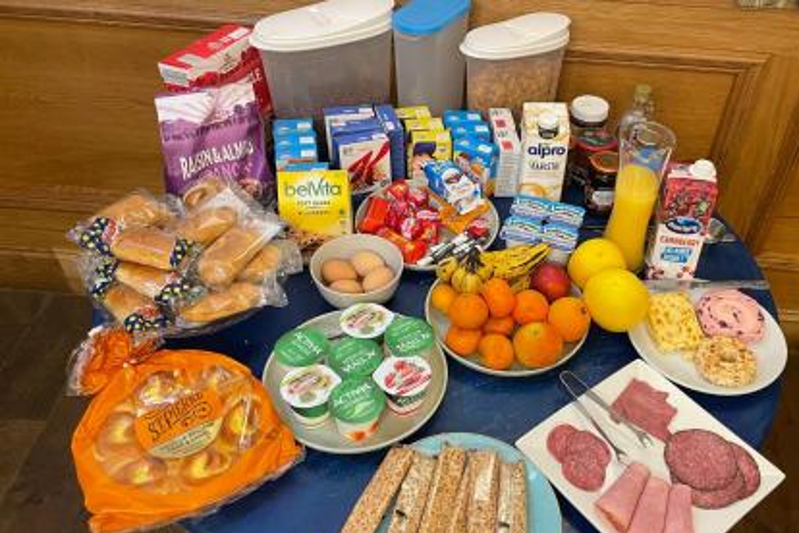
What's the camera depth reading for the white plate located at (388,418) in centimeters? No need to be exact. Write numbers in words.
One hundred thirty-nine centimetres
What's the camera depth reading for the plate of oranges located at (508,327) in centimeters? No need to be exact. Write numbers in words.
One hundred forty-six centimetres
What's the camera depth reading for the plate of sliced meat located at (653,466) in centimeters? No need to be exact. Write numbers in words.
One hundred thirty-eight centimetres
